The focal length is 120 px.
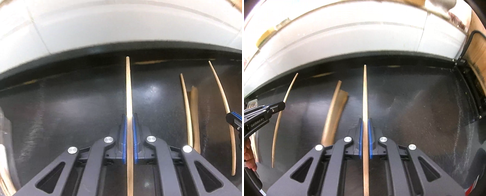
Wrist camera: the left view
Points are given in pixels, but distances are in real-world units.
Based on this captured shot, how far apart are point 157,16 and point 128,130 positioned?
166 mm

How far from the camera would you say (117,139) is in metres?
0.09

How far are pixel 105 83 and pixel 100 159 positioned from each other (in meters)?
0.14

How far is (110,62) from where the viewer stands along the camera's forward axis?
0.633 feet

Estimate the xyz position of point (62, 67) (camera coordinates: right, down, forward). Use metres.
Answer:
(-0.101, -0.052, 0.177)

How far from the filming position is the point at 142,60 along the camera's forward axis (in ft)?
0.66

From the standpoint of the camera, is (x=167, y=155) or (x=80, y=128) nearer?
(x=167, y=155)

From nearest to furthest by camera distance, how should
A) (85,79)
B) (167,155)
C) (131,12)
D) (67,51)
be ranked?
(167,155)
(131,12)
(67,51)
(85,79)

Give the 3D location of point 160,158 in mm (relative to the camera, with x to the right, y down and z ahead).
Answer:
(24, 38, 62)

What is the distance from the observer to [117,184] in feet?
0.43

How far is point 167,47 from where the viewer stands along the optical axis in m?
0.17

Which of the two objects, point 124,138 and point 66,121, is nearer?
point 124,138

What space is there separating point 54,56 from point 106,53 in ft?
0.29

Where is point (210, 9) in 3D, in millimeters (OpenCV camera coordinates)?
(173, -169, 121)

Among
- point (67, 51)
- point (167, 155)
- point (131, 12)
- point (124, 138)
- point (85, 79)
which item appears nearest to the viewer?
point (167, 155)

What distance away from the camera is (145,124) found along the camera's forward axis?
0.17 metres

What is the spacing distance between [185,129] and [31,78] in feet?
0.99

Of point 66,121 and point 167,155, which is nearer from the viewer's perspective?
point 167,155

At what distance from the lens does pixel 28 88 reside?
0.583 feet

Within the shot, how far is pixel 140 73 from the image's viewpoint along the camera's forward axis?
197mm

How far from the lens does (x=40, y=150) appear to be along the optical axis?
0.14 meters

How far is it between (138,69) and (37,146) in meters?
0.22

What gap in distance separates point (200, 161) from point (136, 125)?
0.205ft
